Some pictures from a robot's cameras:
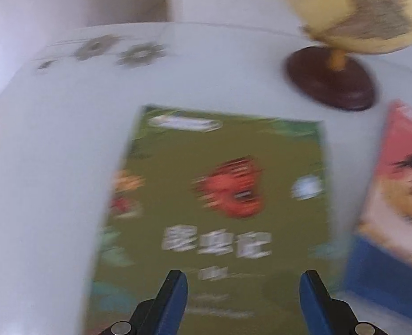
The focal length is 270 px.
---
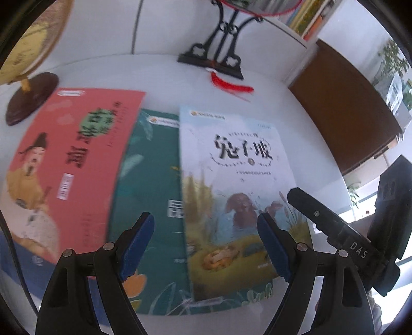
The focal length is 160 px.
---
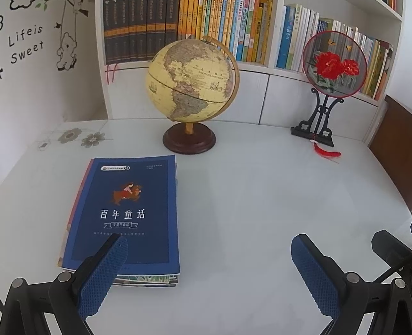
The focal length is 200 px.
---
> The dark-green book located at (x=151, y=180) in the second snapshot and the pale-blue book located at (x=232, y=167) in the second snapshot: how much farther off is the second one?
I'd say 3.3 centimeters.
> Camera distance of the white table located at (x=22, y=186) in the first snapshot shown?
It's roughly 26.8 centimeters from the lens.
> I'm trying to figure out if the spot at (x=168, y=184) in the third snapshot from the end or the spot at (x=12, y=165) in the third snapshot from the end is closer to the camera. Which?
The spot at (x=168, y=184) in the third snapshot from the end is in front.
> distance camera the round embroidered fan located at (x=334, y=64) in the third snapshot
That's 41.6 centimeters.
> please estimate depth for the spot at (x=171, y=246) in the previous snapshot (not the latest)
Maybe 12.6 centimeters.
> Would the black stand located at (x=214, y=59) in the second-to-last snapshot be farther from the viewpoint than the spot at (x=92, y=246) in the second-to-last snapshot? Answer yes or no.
Yes
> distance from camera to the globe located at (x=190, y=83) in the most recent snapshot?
That's 33.5 centimeters.
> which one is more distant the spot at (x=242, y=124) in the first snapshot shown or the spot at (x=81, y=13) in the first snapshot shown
Farther: the spot at (x=81, y=13) in the first snapshot shown
